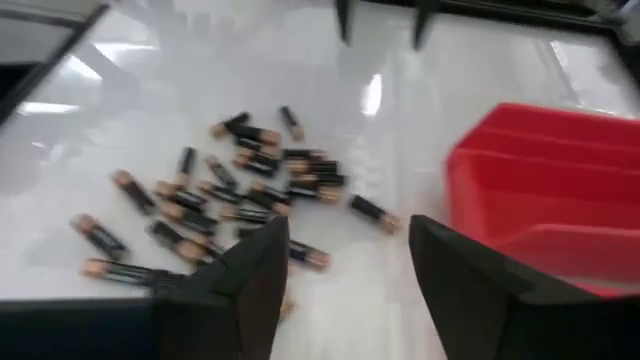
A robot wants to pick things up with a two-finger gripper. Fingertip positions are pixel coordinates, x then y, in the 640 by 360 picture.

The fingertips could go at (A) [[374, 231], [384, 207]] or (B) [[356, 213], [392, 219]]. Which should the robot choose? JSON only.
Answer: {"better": "A", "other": "too_narrow"}

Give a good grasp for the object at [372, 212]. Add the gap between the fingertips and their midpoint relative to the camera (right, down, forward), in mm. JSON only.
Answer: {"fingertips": [[365, 230], [382, 203]], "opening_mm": 34, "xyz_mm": [51, 35, 294]}

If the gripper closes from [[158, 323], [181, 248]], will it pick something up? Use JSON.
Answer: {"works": false, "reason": "blocked"}

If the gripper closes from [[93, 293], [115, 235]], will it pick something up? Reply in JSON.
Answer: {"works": false, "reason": "blocked"}

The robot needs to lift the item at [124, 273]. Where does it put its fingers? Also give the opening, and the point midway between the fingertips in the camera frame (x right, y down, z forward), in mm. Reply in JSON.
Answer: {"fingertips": [[122, 300], [143, 255]], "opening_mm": 35, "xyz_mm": [-143, 76, 247]}

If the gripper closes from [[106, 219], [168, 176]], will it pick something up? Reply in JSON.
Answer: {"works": false, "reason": "blocked"}

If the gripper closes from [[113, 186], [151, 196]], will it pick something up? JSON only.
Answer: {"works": false, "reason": "finger_hits_object"}

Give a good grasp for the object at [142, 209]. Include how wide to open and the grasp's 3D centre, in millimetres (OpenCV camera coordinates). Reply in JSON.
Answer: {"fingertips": [[109, 209], [158, 176]], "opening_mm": 48, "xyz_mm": [-164, 13, 287]}

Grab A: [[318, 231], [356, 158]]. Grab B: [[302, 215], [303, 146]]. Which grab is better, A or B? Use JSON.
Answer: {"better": "B", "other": "off_balance"}

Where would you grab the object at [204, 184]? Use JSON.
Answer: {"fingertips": [[283, 221], [321, 148]]}

